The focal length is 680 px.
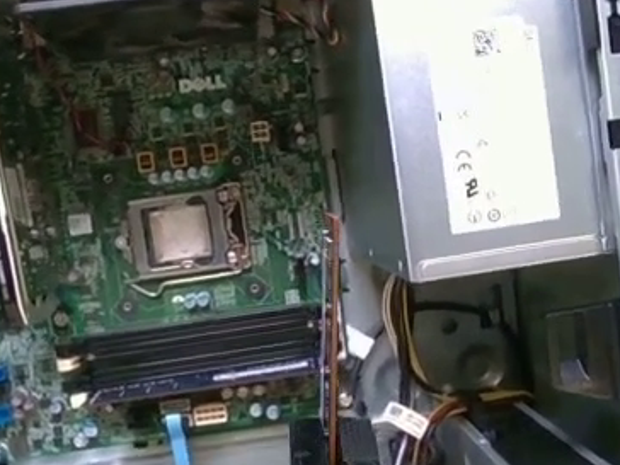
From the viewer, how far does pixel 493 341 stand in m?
0.421

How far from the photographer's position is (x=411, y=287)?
1.304 feet

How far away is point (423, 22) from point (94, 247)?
0.229m

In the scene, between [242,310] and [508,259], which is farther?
[242,310]

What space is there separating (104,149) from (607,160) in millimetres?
262

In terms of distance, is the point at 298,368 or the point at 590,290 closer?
the point at 590,290

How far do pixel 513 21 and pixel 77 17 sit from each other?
16.7 centimetres

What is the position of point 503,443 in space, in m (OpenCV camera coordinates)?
(0.093, 0.102, 0.327)

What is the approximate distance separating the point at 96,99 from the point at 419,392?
260 millimetres

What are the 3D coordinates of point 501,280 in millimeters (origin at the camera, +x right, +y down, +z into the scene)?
(117, 29, 420)

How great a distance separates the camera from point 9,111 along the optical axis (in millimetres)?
330

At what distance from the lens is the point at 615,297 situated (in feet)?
0.901

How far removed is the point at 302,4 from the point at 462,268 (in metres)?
0.171

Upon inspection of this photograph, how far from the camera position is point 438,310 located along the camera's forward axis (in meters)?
0.416

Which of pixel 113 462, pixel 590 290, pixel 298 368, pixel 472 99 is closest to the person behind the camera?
pixel 472 99

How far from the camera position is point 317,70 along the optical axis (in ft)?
1.306

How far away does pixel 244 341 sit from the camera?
1.272 ft

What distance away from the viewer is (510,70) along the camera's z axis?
0.844 ft

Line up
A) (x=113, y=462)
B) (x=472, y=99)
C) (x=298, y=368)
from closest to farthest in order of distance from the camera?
(x=472, y=99) → (x=298, y=368) → (x=113, y=462)

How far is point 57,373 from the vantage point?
385mm

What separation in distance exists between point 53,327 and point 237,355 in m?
0.108

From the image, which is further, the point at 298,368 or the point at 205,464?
the point at 205,464

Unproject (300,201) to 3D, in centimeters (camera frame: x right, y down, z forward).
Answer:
(-0.6, -1.8, 39.4)
